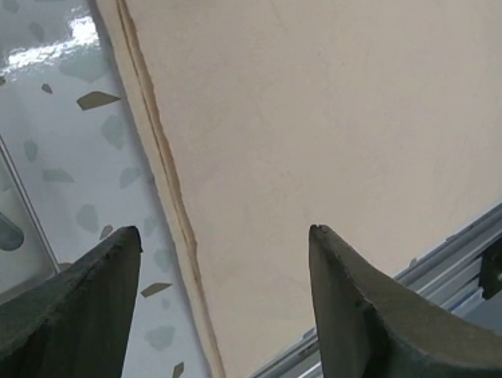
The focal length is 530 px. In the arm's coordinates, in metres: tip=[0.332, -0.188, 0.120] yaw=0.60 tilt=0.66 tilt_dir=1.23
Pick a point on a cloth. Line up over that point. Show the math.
Cloth: pixel (350, 8)
Spot straight below the gripper: (101, 104)
Gap right in the image ≈ 0.140 m
Gap up in the image ≈ 0.026 m
Image right, in the arm's axes = (cos(yaw), sin(yaw)) = (cos(0.60), sin(0.60)) = (0.825, 0.565)
Image up, in the arm's axes = (-sin(yaw), cos(yaw)) = (-0.565, 0.825)
Move = gap right × image right + gap up × image up = 0.140 × (0.825, 0.565) + 0.026 × (-0.565, 0.825) = (0.101, 0.101) m
Goal = tip + move = (0.332, -0.188) + (0.101, 0.101) = (0.433, -0.087) m
Length of the move = √(0.101² + 0.101²) = 0.143 m
Already lined up (within 0.02 m)? 0.143 ≥ 0.02, so no
